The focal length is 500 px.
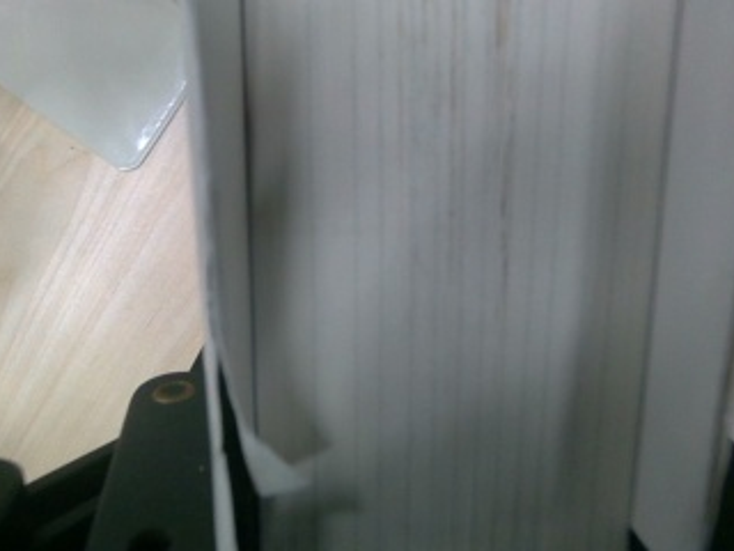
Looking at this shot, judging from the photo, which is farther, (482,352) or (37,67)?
(37,67)

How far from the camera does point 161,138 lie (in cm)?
25.1

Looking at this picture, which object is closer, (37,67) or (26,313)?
(37,67)

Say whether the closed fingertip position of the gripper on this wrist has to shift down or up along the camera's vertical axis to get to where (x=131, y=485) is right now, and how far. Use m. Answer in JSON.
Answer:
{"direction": "down", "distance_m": 0.017}

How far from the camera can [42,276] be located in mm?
257

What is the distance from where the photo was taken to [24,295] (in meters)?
0.257

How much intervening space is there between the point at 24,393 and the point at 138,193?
134 mm

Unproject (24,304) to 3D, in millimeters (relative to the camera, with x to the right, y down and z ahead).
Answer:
(-187, 16, 258)

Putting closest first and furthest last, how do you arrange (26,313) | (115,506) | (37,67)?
(115,506)
(37,67)
(26,313)

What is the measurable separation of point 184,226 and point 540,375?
0.237m

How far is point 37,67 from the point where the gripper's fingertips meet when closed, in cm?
23.3

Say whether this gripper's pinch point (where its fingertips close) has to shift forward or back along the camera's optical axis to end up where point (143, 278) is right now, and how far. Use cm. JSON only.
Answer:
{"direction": "forward", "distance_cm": 15.1}

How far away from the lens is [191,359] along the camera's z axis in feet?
0.912

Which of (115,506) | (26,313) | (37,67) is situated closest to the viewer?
(115,506)

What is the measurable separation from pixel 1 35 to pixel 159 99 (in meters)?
0.080

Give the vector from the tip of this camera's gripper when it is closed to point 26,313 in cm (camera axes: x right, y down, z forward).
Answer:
(-18.9, 1.3, 14.5)

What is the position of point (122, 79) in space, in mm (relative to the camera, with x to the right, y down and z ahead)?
(-123, -99, 242)

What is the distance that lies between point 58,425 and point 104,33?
8.51 inches

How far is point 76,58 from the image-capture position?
0.777ft

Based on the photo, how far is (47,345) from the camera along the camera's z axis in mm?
265

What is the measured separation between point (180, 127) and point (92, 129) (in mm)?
44

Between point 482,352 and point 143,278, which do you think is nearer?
point 482,352

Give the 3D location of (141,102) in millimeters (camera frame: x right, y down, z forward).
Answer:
(-115, -88, 246)

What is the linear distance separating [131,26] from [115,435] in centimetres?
22.3

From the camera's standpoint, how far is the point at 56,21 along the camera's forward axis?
0.762ft

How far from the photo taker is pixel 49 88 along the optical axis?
23.8 centimetres

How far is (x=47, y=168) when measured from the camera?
24.6 cm
